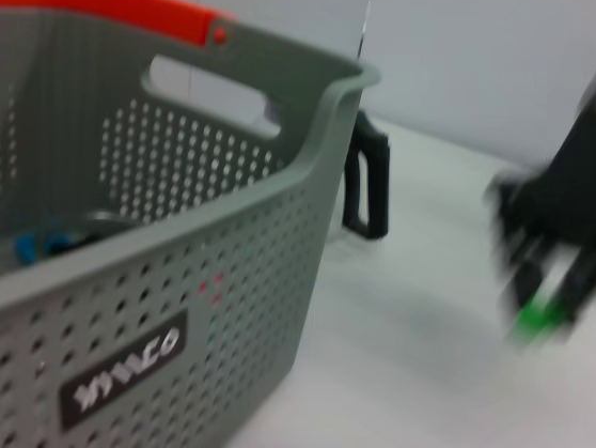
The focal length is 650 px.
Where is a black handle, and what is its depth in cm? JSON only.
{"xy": [369, 185], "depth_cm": 52.3}
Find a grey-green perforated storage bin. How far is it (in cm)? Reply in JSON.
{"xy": [161, 255], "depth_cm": 22.3}
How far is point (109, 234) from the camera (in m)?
0.471
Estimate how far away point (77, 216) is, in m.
0.478
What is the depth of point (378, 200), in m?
0.528
